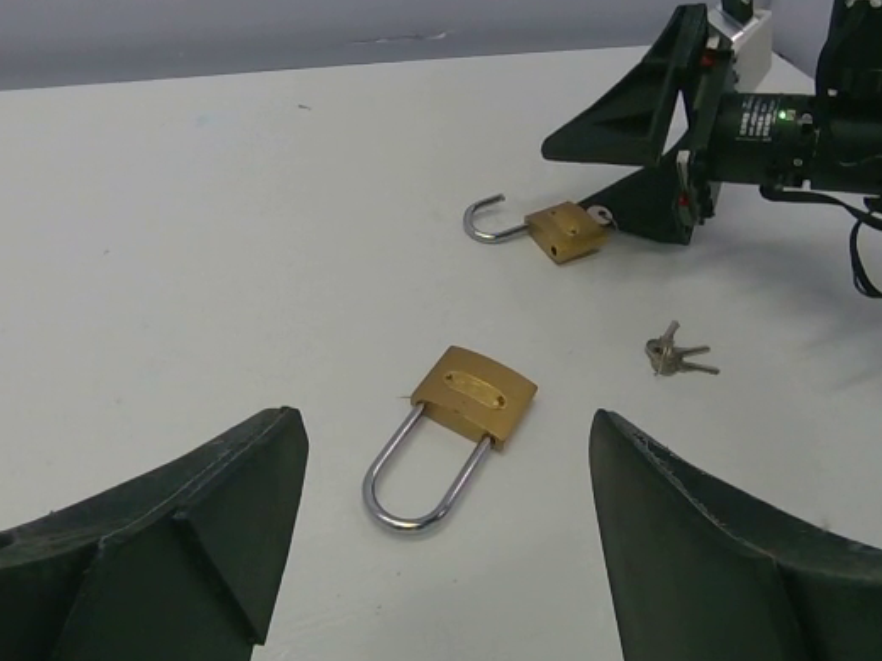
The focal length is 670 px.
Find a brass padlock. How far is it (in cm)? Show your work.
Location: (470, 392)
Edges: (408, 416), (475, 467)
Size in the image = √((475 - 408)² + (467 - 416)²) = 84 px
Real size ≈ 4.6 cm
Distance from the camera = focal length × real size / size in the image = 670 × 4.6 / 84 = 36.7 cm
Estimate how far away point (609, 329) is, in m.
0.43
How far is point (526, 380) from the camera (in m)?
0.37
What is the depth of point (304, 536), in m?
0.31
